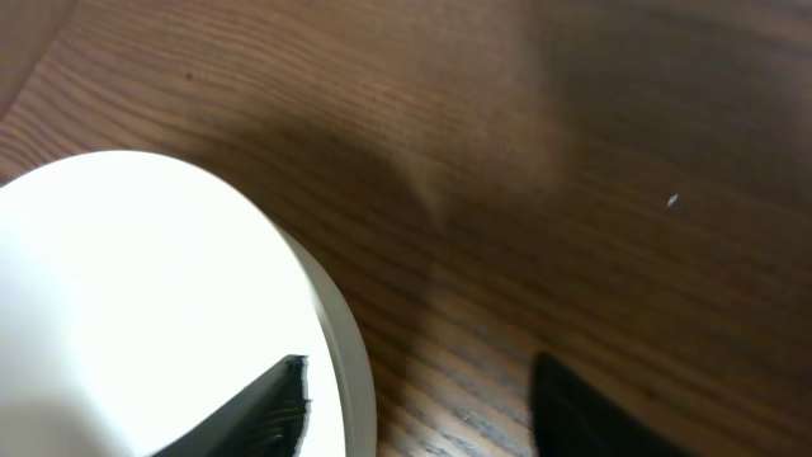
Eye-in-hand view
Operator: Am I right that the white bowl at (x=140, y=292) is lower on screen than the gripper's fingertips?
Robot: No.
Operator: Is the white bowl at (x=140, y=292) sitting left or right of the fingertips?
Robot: My answer: left.
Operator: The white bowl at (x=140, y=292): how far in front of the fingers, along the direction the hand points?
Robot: Roughly 7.1 centimetres.
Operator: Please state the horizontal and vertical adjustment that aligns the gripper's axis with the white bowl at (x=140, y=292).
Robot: Move the gripper 11.2 centimetres left and 2.7 centimetres down.
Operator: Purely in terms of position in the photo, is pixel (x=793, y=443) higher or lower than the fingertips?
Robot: Pixel (x=793, y=443) is lower in the photo.
